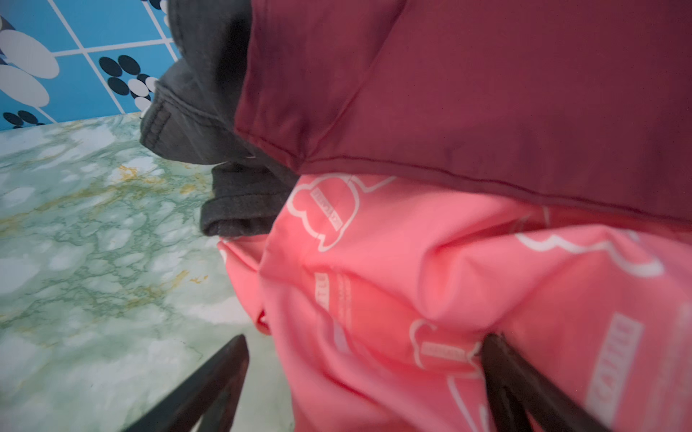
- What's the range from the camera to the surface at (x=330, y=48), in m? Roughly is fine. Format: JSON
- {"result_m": 0.09}
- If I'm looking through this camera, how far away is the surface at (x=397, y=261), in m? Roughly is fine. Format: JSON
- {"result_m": 0.09}
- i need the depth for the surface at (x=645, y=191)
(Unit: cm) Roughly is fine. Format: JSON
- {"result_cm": 7}
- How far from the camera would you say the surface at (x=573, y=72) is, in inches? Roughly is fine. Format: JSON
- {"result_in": 3}
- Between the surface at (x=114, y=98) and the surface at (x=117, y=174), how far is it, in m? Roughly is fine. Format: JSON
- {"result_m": 0.19}
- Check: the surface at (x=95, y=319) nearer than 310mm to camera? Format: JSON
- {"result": true}
